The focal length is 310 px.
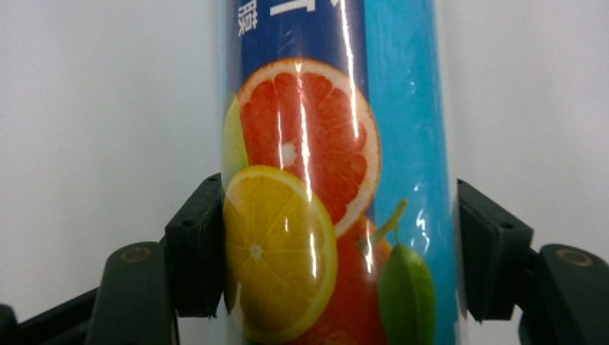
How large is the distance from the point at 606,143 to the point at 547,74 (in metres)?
0.037

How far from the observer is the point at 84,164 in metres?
0.111

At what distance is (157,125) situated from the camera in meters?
0.114

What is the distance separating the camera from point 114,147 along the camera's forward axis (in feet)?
0.367

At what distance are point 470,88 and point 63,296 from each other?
16.8 centimetres

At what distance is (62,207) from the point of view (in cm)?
10.9

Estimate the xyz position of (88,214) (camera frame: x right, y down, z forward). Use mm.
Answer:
(-76, 15, 109)

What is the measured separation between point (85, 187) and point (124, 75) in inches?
1.69

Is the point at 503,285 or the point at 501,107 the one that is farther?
the point at 501,107

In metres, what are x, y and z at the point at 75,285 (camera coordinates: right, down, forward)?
(-0.078, 0.039, 0.106)

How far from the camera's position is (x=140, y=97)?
0.115 metres

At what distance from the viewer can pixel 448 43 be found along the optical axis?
0.126 meters

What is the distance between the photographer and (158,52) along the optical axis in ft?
0.383

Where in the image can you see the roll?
(338, 166)

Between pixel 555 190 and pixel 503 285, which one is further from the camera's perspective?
pixel 555 190

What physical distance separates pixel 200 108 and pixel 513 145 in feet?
0.405

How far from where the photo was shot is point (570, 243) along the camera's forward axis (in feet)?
0.401
